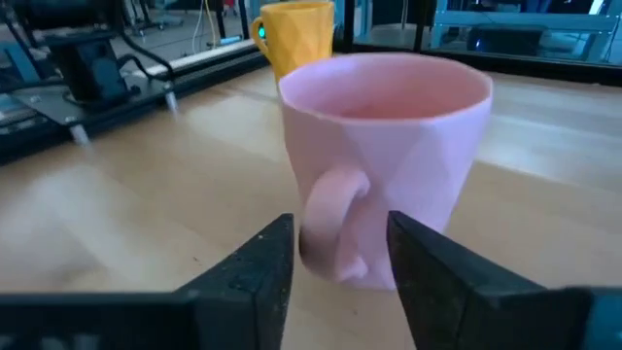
For the pink mug near (x=387, y=111), is its width over 0.1 meters?
Answer:
Nope
Give me a length estimate for the pink mug near (x=387, y=111). Answer in m. Round it.
Answer:
0.11 meters
Checking: how far is the pink handle from my camera right now, in m? Round it.
Answer:
0.10 meters
Compute the depth of the yellow-checked mug near (x=296, y=20) in camera coordinates. Answer in m. Round it.
Answer:
0.35 meters
